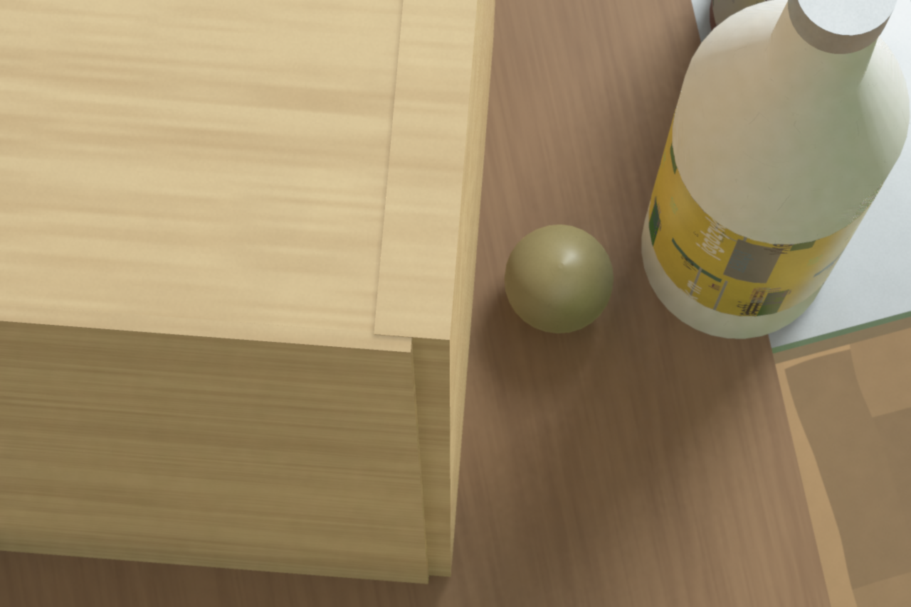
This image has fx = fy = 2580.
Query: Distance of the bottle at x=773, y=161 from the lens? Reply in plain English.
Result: The distance between the lens and the bottle at x=773, y=161 is 0.829 meters.
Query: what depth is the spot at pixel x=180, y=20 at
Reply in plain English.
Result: Along the camera's viewing axis, the spot at pixel x=180, y=20 is 0.607 meters out.
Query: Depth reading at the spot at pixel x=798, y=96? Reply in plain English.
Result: Relative to the camera, the spot at pixel x=798, y=96 sits at a depth of 0.800 meters.
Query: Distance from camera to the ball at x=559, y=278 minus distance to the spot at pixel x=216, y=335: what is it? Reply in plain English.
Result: The difference in camera distance, the ball at x=559, y=278 minus the spot at pixel x=216, y=335, is 0.402 meters.
